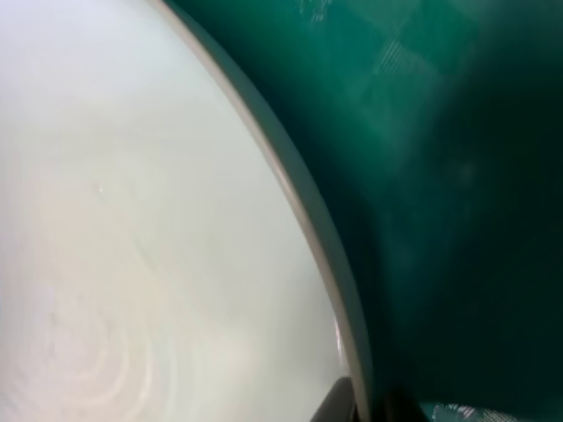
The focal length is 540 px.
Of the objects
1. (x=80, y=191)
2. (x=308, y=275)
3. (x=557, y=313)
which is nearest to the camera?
(x=557, y=313)

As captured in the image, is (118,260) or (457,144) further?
(118,260)

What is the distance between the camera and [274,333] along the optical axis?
111mm

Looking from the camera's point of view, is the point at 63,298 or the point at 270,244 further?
the point at 63,298

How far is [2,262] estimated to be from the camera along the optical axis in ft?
0.482

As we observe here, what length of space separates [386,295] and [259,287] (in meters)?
0.026

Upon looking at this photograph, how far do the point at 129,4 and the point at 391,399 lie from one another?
8.6 cm

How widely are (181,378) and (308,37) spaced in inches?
3.22

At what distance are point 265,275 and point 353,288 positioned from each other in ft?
0.059

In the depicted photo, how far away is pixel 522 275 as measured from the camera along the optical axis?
84 mm

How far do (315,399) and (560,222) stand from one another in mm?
61

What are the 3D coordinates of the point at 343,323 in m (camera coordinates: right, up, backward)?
(0.012, -0.021, -0.100)

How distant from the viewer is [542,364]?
85mm

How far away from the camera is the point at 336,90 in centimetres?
9.4

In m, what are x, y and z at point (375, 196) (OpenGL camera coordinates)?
(0.017, 0.003, -0.095)

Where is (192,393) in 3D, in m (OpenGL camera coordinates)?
(-0.020, -0.042, -0.128)

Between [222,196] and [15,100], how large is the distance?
0.056m

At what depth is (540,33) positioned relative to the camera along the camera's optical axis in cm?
7.4

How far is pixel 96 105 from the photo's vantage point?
11.8 cm

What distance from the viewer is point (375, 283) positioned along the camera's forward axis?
0.099 m

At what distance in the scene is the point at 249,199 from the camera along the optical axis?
105 millimetres

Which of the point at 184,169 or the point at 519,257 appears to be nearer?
the point at 519,257

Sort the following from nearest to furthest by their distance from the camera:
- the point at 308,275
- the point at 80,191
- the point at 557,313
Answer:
the point at 557,313, the point at 308,275, the point at 80,191
